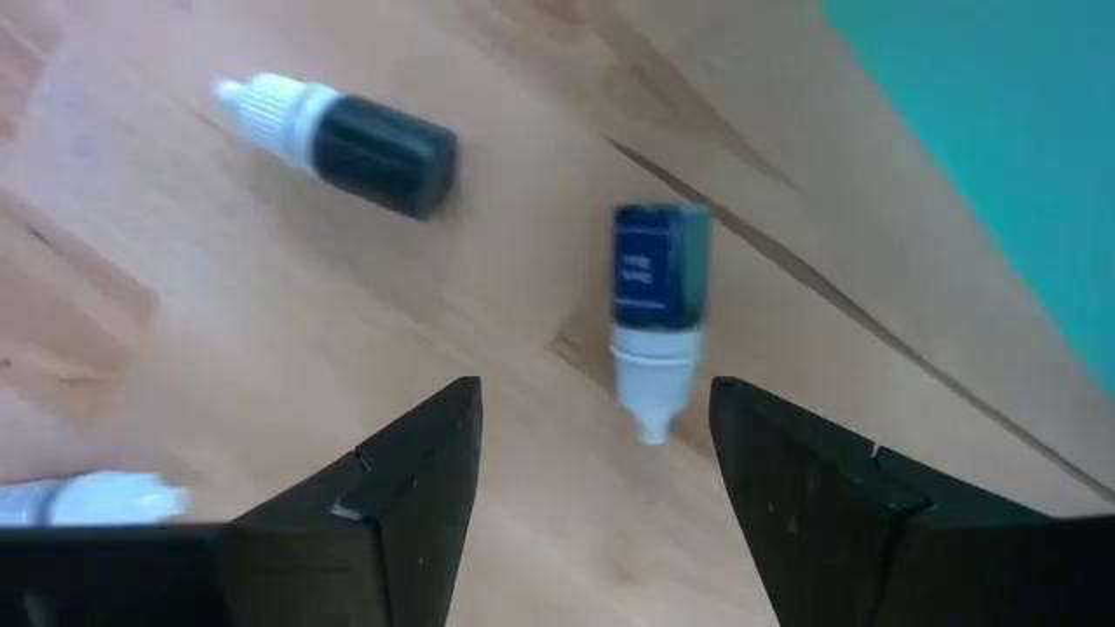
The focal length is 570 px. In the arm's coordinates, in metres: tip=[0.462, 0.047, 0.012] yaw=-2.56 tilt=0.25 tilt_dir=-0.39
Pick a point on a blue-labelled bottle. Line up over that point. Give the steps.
Blue-labelled bottle: pixel (659, 229)
Going straight down, the gripper lands at: (612, 396)
Offset right in the picture ≈ 0.008 m
Offset up in the picture ≈ 0.034 m
Picture right, in the arm's axes = (cos(yaw), sin(yaw)) = (cos(-2.56), sin(-2.56)) = (-0.836, -0.549)
Picture up, in the arm's axes = (-sin(yaw), cos(yaw)) = (0.549, -0.836)
Move = offset right · picture right + offset up · picture up = 0.008 · (-0.836, -0.549) + 0.034 · (0.549, -0.836) = (0.012, -0.033) m
Target = tip + move = (0.462, 0.047) + (0.012, -0.033) = (0.474, 0.014) m
Length of the move = √(0.012² + (-0.033)²) = 0.035 m
Lined up to begin with (within 0.02 m)? 0.035 ≥ 0.02, so no
